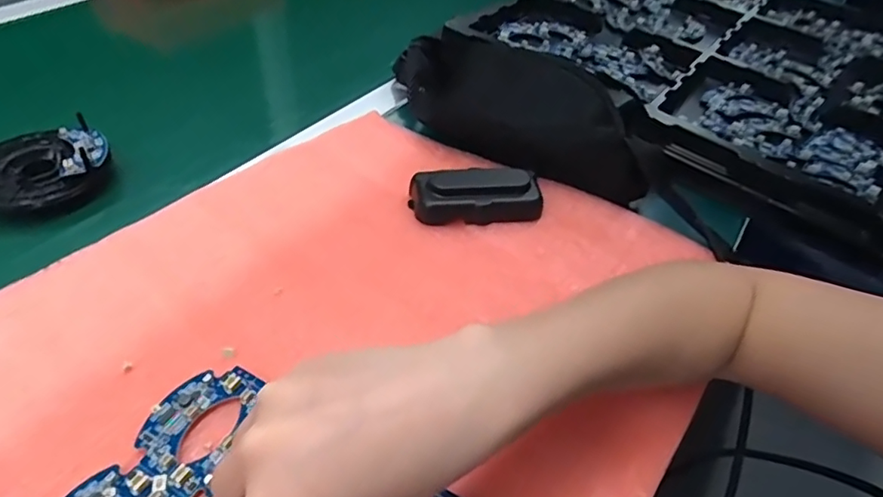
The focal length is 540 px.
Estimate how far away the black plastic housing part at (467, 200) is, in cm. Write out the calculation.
Endpoints: (408, 201), (542, 197)
True size ≈ 11.0 cm
Apparent size = √((542 - 408)² + (201 - 197)²) = 134 px
Depth = focal length × true size / apparent size = 540 × 11.0 / 134 = 44.3 cm
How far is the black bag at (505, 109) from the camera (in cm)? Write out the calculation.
Endpoints: (392, 67), (631, 151)
True size ≈ 23.3 cm
Apparent size = √((631 - 392)² + (151 - 67)²) = 253 px
Depth = focal length × true size / apparent size = 540 × 23.3 / 253 = 49.7 cm
